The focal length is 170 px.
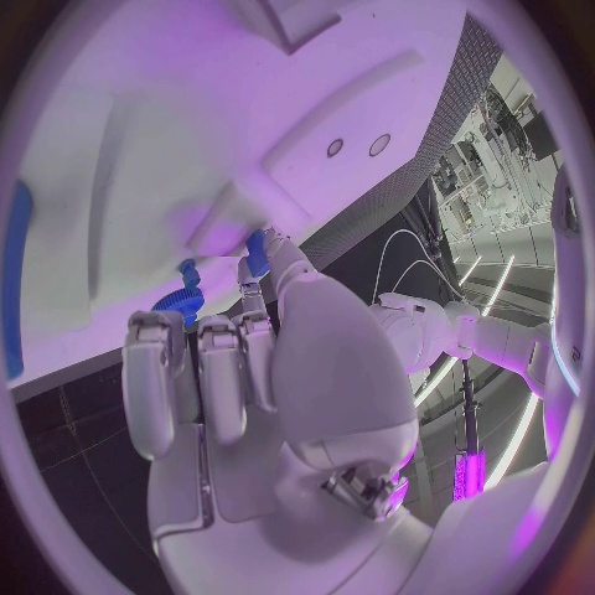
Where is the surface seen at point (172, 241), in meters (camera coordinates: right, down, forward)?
(-0.077, -0.029, 0.089)

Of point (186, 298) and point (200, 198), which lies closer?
point (200, 198)

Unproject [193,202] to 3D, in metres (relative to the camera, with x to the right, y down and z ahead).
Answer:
(-0.055, -0.042, 0.078)

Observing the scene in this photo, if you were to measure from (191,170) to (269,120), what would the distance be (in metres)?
0.041

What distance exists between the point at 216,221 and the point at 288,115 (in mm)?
63

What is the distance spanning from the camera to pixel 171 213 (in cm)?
7.3

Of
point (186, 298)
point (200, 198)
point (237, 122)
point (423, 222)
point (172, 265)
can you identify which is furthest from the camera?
point (423, 222)

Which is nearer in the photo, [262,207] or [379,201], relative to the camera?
[262,207]

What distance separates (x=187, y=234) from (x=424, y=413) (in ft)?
12.133

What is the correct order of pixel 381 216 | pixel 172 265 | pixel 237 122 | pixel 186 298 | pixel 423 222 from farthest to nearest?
pixel 423 222 > pixel 381 216 > pixel 186 298 > pixel 172 265 > pixel 237 122

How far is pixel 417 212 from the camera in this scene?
0.552 metres

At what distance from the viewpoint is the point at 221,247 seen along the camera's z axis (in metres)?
0.118

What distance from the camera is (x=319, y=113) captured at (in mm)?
66

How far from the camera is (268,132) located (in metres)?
0.067

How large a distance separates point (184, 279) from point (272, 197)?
86 millimetres

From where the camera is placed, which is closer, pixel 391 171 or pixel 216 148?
pixel 216 148

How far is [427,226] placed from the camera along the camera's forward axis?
0.524 meters

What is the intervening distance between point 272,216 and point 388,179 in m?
0.204

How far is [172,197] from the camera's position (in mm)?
65

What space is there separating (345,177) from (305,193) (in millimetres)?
44

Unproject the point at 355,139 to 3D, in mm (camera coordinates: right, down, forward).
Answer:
(42, -84, 88)

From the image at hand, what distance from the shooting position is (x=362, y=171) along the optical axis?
13.5cm

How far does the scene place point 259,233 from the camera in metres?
0.127
